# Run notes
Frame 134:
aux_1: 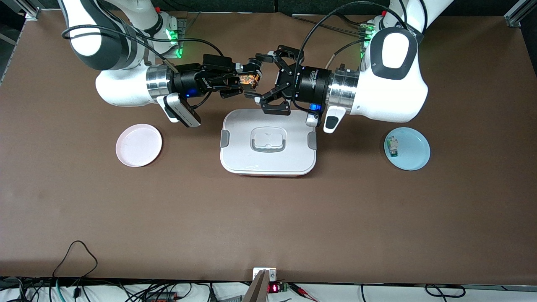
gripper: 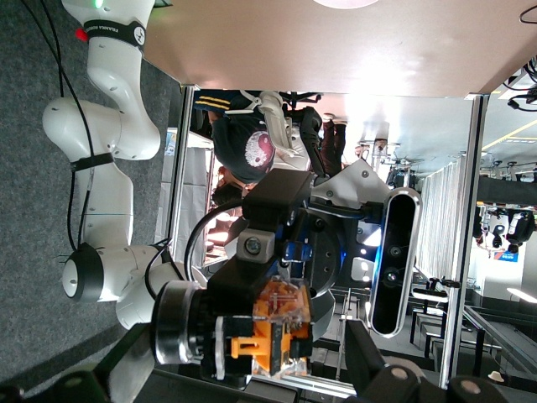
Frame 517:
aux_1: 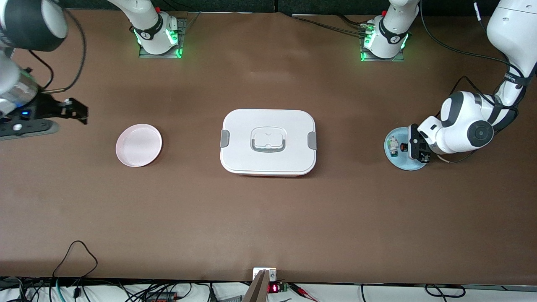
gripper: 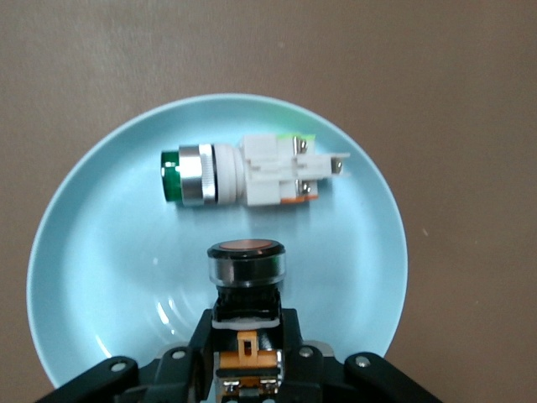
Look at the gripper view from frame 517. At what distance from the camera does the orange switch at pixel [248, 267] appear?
Roughly 137 millimetres
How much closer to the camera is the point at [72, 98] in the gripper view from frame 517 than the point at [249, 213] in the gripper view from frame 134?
45 millimetres
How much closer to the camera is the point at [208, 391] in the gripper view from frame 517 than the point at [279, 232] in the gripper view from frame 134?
56 millimetres
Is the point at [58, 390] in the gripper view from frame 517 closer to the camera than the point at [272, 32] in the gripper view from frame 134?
Yep
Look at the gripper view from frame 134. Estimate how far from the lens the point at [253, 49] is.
Roughly 1013 millimetres
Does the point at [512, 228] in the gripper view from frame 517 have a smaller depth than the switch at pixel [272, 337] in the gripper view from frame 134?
Nope
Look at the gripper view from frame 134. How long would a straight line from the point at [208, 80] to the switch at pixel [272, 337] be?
Roughly 1320 millimetres
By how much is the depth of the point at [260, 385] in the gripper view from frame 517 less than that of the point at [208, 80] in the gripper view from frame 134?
1169 millimetres
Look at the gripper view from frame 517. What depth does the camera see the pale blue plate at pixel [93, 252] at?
Roughly 156 millimetres
